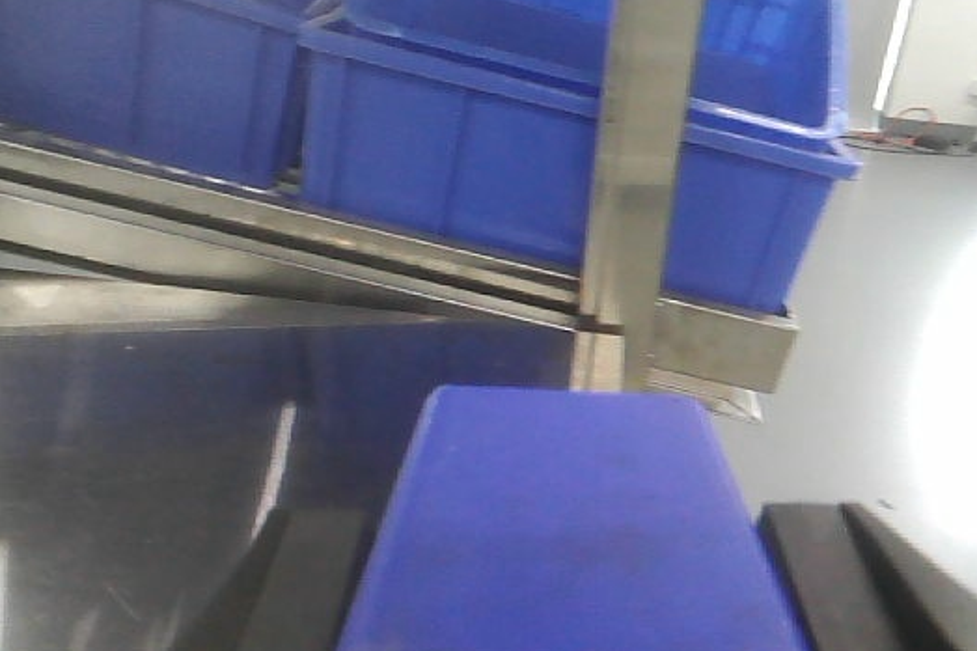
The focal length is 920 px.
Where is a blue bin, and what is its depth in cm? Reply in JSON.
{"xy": [571, 623], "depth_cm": 8.0}
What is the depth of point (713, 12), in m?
1.041
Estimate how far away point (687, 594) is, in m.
0.085
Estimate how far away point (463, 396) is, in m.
0.124
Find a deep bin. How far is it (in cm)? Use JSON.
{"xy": [422, 142], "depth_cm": 79.2}
